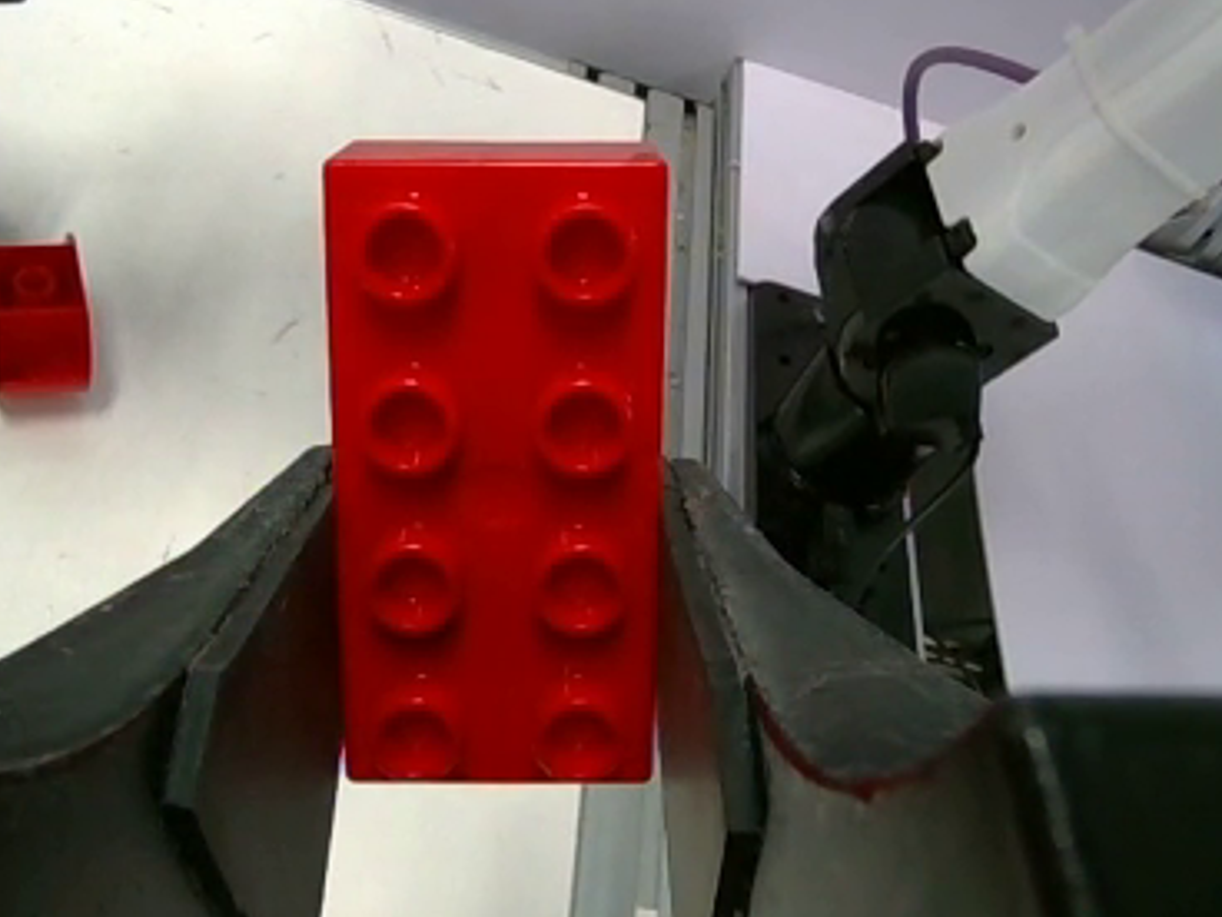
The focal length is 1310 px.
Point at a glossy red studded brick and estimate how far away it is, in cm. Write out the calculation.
Position in the image: (34, 277)
Endpoints: (34, 247), (44, 393)
Size in pixels = sqrt((44 - 34)**2 + (393 - 247)**2) = 146 px
True size ~ 5.3 cm
Distance from the camera = focal length * true size / size in pixels = 1310 * 5.3 / 146 = 47.6 cm
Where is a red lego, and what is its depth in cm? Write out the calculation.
Position in the image: (493, 274)
Endpoints: (496, 147), (496, 779)
Size in pixels = 779 - 147 = 632 px
True size ~ 6.3 cm
Distance from the camera = focal length * true size / size in pixels = 1310 * 6.3 / 632 = 13.1 cm
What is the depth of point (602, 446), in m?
0.12
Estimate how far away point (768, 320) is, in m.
0.61
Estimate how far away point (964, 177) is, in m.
0.45
